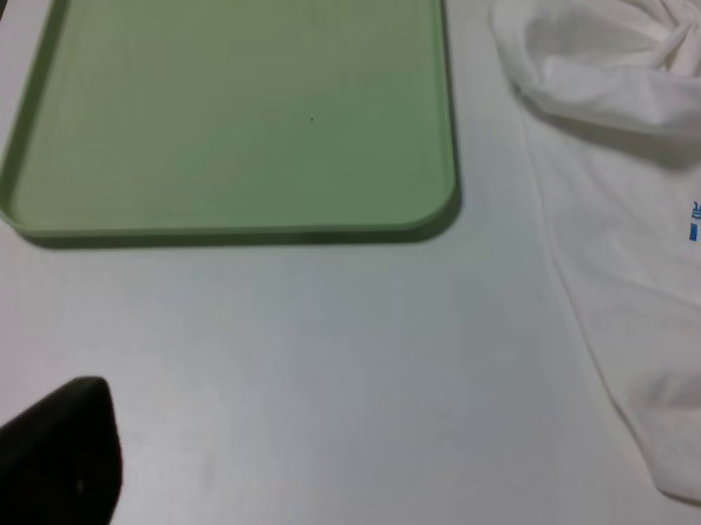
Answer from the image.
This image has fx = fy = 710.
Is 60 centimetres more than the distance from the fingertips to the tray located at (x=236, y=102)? yes
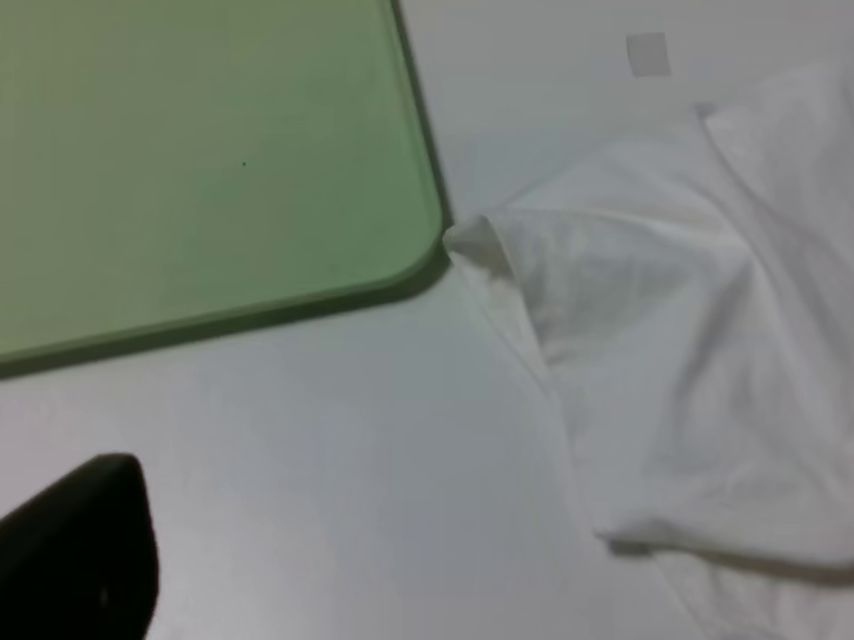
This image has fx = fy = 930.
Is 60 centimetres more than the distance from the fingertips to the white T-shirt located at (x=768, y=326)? yes
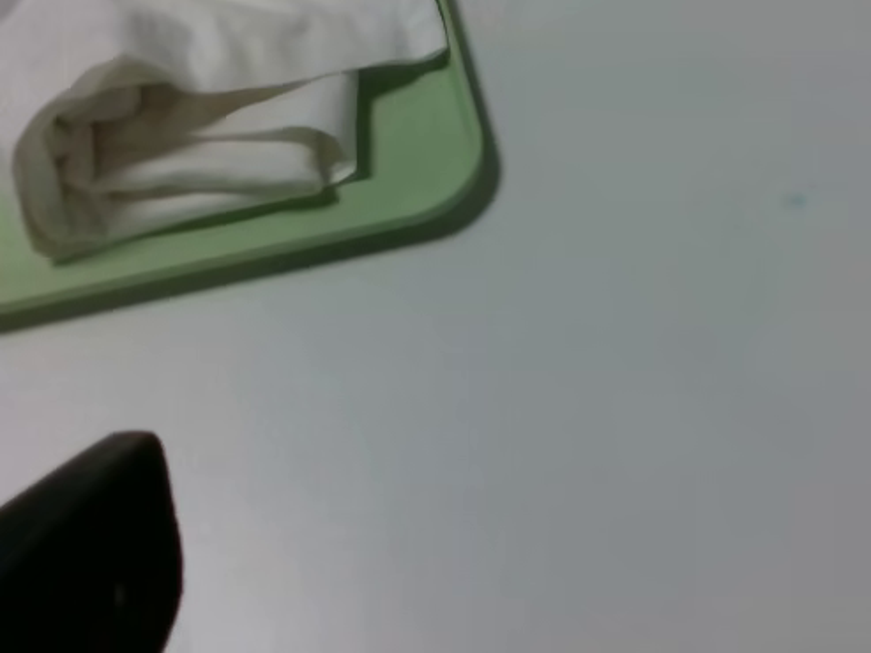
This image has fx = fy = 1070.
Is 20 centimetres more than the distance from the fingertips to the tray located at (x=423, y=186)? no
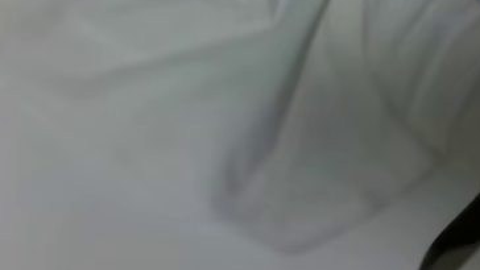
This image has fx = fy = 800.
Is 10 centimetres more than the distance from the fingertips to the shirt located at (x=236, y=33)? no
